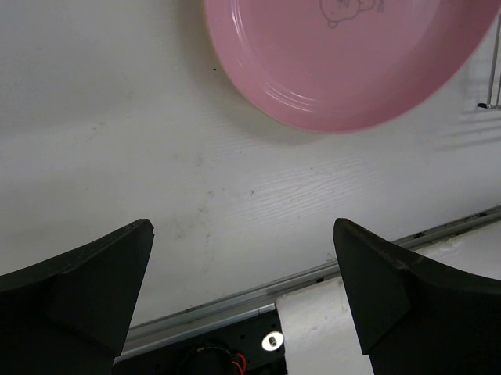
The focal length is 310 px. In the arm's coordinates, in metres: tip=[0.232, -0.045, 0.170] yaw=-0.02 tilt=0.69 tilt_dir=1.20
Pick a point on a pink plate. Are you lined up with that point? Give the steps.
Pink plate: at (324, 66)
Spot straight below the gripper: (202, 169)
Gap right in the image ≈ 0.120 m
Gap up in the image ≈ 0.097 m
Image right, in the arm's axes = (cos(yaw), sin(yaw)) = (cos(-0.02), sin(-0.02)) = (1.000, -0.020)
Image up, in the arm's axes = (-sin(yaw), cos(yaw)) = (0.020, 1.000)
Move = gap right * image right + gap up * image up = 0.120 * (1.000, -0.020) + 0.097 * (0.020, 1.000) = (0.122, 0.095) m
Goal = tip + move = (0.232, -0.045) + (0.122, 0.095) = (0.354, 0.050) m
Length of the move = sqrt(0.122^2 + 0.095^2) = 0.155 m
Lined up (within 0.02 m)? 0.155 >= 0.02, so no
